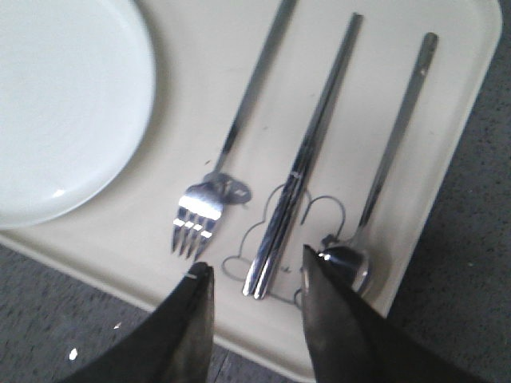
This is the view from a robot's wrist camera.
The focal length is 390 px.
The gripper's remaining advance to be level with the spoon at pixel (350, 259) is 3.9 inches.
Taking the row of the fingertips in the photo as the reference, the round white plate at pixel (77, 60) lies above it.
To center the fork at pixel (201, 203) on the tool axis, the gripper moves 1.4 inches to the left and 1.0 inches down.
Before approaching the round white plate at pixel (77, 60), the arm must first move 4.5 inches to the left and 2.2 inches up.
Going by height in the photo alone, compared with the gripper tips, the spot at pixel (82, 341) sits lower.
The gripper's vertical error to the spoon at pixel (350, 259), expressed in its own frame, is 2.0 inches down.
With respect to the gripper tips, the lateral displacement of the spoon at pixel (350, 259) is 2.1 inches to the right.
